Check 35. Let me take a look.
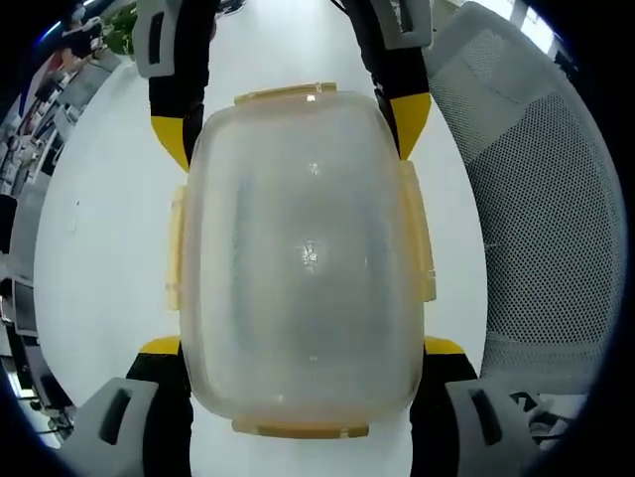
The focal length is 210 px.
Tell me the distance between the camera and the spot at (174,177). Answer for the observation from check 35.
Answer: Approximately 180 mm
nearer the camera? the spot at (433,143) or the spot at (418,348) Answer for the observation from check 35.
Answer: The spot at (418,348)
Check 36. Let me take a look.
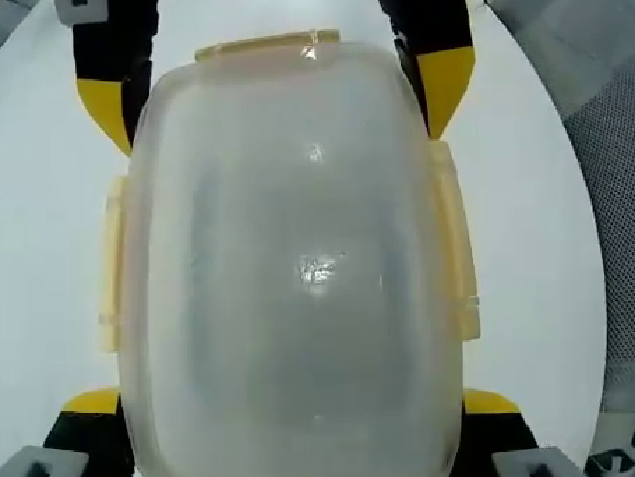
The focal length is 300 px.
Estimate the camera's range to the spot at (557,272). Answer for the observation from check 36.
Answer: Approximately 147 mm
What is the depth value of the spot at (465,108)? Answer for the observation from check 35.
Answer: Approximately 172 mm
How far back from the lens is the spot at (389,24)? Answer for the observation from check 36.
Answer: Approximately 200 mm
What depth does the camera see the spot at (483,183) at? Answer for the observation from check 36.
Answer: Approximately 162 mm
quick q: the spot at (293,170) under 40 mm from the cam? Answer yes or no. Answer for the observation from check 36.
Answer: No
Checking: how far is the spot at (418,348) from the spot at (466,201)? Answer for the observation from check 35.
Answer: Approximately 149 mm
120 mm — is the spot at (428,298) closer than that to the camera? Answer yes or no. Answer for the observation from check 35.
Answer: Yes
